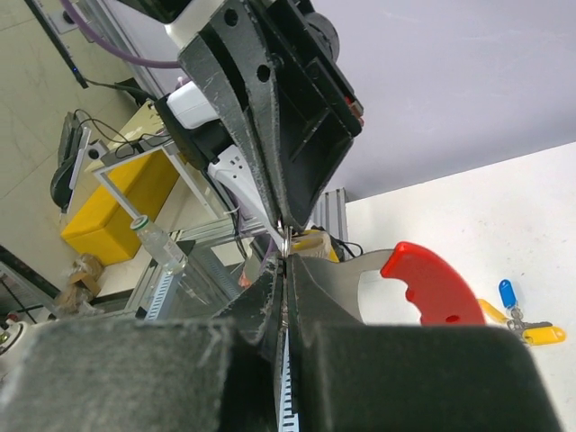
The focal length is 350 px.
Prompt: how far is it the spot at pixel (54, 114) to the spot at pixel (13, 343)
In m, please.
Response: 2.361 m

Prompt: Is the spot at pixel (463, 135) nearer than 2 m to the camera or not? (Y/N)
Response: Y

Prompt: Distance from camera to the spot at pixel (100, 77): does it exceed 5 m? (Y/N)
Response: N

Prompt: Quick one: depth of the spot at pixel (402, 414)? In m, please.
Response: 0.029 m

